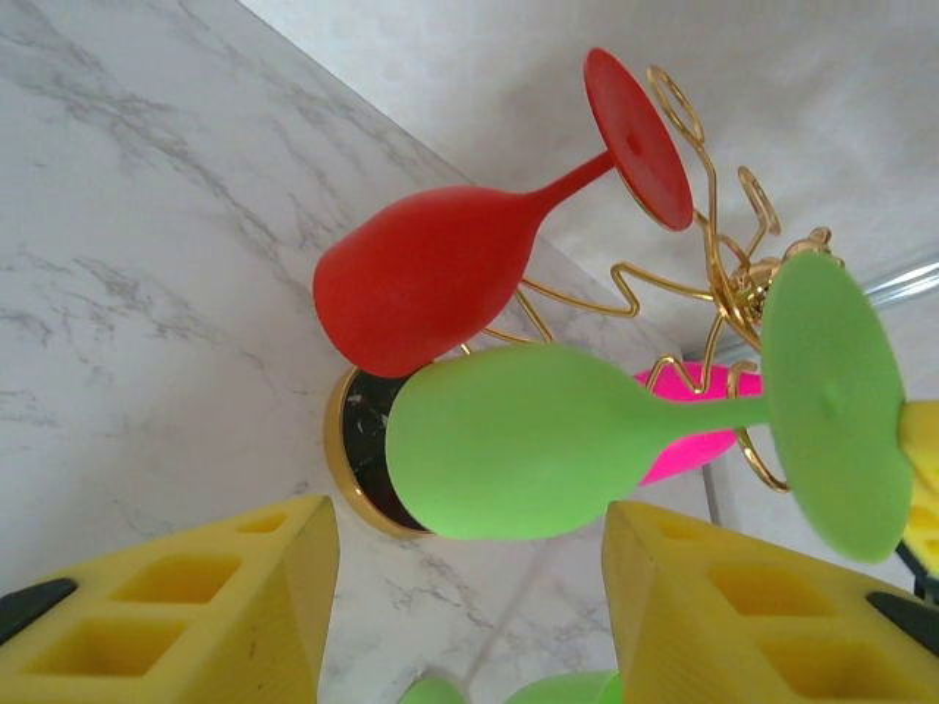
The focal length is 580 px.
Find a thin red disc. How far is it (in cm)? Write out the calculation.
Pixel: (647, 160)
Edges: (592, 51), (682, 229)
Span in pixels = sqrt((682 - 592)^2 + (229 - 51)^2) = 199 px
Physical span: about 7.3 cm
Distance from the camera = focal length * physical span / span in pixels = 580 * 7.3 / 199 = 21.3 cm
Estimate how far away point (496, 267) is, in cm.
25.6
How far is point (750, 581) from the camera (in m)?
0.07
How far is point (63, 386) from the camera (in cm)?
32.3
